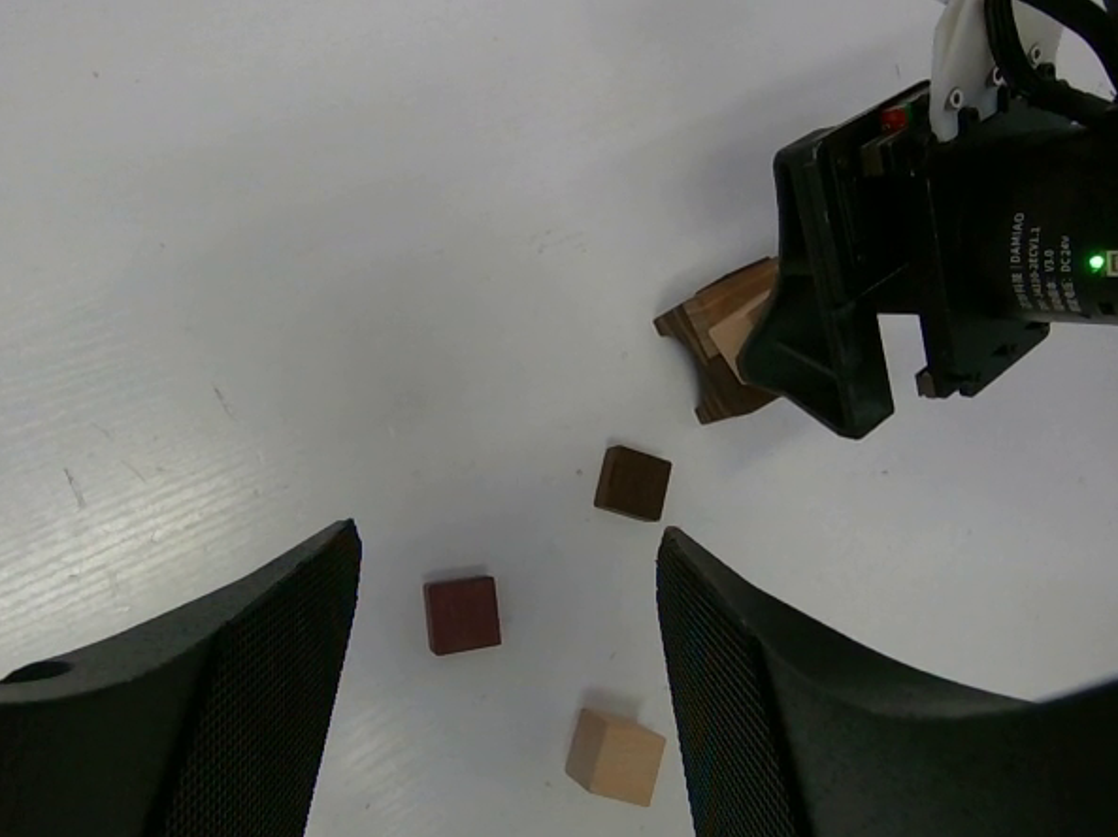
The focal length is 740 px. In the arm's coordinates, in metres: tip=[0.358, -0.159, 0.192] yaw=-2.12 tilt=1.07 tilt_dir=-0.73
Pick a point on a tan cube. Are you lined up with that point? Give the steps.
Tan cube: at (613, 764)
Spot straight below the gripper: (394, 554)
Gap right in the picture ≈ 0.092 m
Gap up in the picture ≈ -0.087 m
Picture right, in the arm's axes = (cos(yaw), sin(yaw)) = (cos(-2.12), sin(-2.12)) = (-0.522, -0.853)
Picture up, in the arm's axes = (-sin(yaw), cos(yaw)) = (0.853, -0.522)
Move = gap right * picture right + gap up * picture up = 0.092 * (-0.522, -0.853) + (-0.087) * (0.853, -0.522) = (-0.122, -0.033) m
Target = tip + move = (0.358, -0.159) + (-0.122, -0.033) = (0.236, -0.192) m
Length of the move = sqrt((-0.122)^2 + (-0.033)^2) = 0.126 m
Lined up (within 0.02 m)? 0.126 >= 0.02, so no
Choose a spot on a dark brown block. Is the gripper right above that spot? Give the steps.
Dark brown block: at (462, 606)
Spot straight below the gripper: (394, 554)
Gap right in the picture ≈ 0.028 m
Gap up in the picture ≈ -0.021 m
Picture right, in the arm's axes = (cos(yaw), sin(yaw)) = (cos(-2.12), sin(-2.12)) = (-0.522, -0.853)
Picture up, in the arm's axes = (-sin(yaw), cos(yaw)) = (0.853, -0.522)
Move = gap right * picture right + gap up * picture up = 0.028 * (-0.522, -0.853) + (-0.021) * (0.853, -0.522) = (-0.033, -0.013) m
Target = tip + move = (0.358, -0.159) + (-0.033, -0.013) = (0.325, -0.172) m
Length of the move = sqrt((-0.033)^2 + (-0.013)^2) = 0.035 m
Lined up (within 0.02 m)? 0.035 >= 0.02, so no
